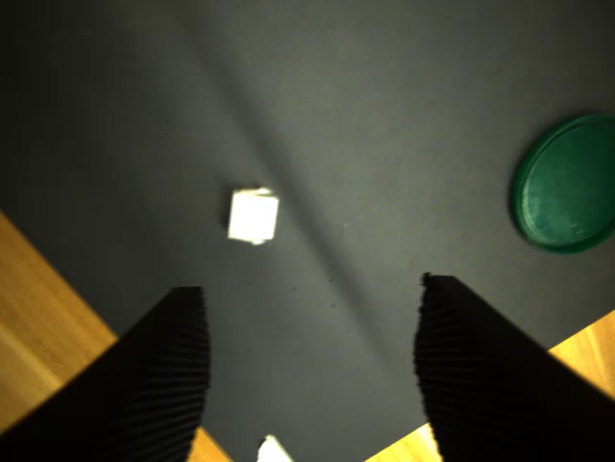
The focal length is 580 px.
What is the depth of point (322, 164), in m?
0.286
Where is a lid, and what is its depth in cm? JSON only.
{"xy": [568, 183], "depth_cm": 31.1}
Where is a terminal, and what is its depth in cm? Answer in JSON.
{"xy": [254, 216], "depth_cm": 27.8}
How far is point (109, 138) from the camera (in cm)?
26.3
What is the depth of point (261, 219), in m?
0.280
